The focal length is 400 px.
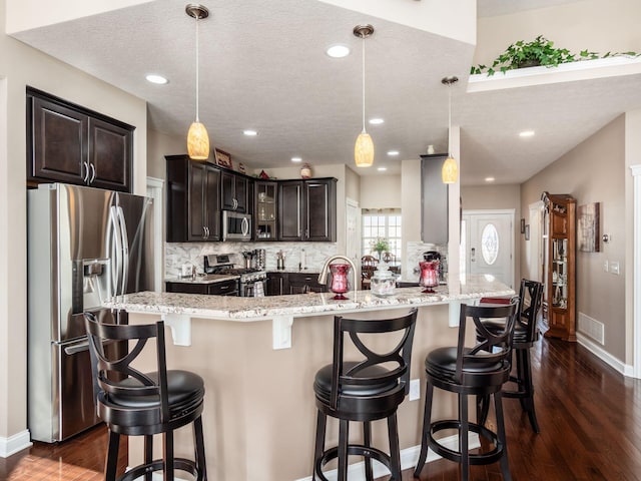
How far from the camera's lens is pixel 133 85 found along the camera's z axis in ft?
11.0

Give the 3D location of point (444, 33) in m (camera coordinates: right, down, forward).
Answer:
(0.78, -1.31, 2.55)

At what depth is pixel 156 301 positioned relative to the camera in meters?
2.07

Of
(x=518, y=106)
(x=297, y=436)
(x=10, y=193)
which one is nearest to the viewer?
(x=297, y=436)

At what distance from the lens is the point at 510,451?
2.61m

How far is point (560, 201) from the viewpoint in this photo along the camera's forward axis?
563cm

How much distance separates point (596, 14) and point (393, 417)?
13.8 ft

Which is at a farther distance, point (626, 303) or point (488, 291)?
point (626, 303)

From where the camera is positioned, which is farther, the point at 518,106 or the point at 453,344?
the point at 518,106

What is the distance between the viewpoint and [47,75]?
2836 millimetres

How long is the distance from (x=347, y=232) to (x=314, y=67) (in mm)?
4261

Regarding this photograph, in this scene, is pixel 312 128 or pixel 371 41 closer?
pixel 371 41

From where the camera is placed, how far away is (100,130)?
324 cm

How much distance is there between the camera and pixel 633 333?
4.06m

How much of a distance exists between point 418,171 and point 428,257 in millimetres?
1528

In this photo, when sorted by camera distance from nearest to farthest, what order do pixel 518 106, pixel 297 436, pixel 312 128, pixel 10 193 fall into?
1. pixel 297 436
2. pixel 10 193
3. pixel 518 106
4. pixel 312 128

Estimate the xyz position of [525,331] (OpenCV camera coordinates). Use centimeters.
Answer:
(149, 66, 292)

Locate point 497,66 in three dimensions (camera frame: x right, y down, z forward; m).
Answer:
(1.68, -1.65, 3.82)

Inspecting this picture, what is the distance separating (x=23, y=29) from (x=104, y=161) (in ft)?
3.34

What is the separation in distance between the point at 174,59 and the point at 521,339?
320 centimetres

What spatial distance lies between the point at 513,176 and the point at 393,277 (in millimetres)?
6884

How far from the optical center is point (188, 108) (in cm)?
395

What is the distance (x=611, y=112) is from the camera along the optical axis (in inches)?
162
